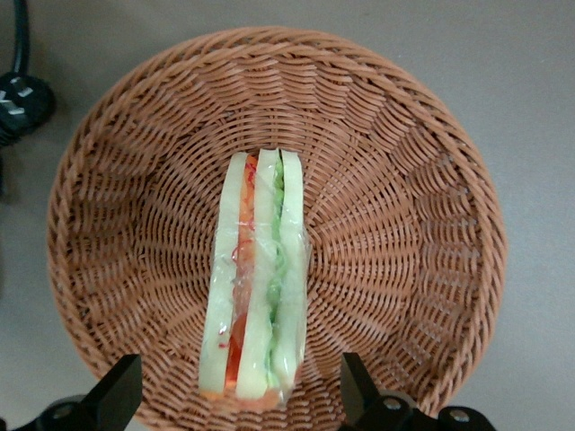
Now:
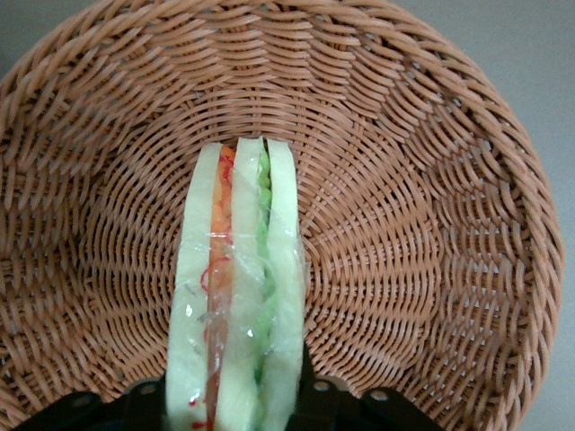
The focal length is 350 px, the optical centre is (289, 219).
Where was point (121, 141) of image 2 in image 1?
[170, 149]
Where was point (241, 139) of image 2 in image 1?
[262, 150]
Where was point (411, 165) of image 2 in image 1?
[396, 171]
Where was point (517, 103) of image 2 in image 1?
[485, 122]
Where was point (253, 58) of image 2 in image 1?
[272, 88]
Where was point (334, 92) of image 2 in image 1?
[335, 113]
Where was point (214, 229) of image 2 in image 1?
[241, 219]
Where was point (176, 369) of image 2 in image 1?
[213, 312]
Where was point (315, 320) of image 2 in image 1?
[317, 291]
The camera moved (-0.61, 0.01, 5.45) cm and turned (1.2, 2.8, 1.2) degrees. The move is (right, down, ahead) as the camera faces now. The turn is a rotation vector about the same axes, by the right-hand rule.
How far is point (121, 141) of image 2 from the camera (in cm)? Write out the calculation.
In image 1: (170, 149)
Lens distortion: small
Corrected for the turn = (170, 149) rotated by (-1.2, -2.8, -1.2) degrees = (150, 158)
Shift in x = 150 - 121 = 29 px
Pixels from centre = 150 - 289 = -139 px
Depth = (focal length * move right - pixels from centre * move ahead) / shift = (350 * (-0.61) - (-139) * 5.45) / 29 = (-213.5 - (-757.55)) / 29 = 544.05 / 29 = 18.8 cm
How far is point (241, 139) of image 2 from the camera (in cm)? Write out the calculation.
In image 1: (262, 150)
Lens distortion: small
Corrected for the turn = (262, 150) rotated by (-1.2, -2.8, -1.2) degrees = (243, 158)
Shift in y = 158 - 139 = 19 px
Pixels from centre = 158 - 219 = -61 px
Depth = (focal length * move down - pixels from centre * move ahead) / shift = (350 * 0.01 - (-61) * 5.45) / 19 = (3.5 - (-332.45)) / 19 = 335.95 / 19 = 17.7 cm
